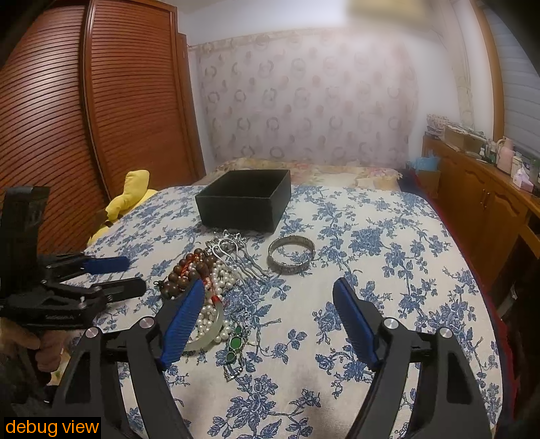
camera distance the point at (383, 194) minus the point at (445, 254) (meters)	0.17
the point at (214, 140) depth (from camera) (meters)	2.23
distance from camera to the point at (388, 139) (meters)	1.71
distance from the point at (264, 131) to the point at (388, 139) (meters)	1.30
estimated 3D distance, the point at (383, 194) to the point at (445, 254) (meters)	0.20
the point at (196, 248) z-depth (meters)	0.30
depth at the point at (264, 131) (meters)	2.05
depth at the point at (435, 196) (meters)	1.39
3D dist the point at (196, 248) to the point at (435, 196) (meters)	1.95
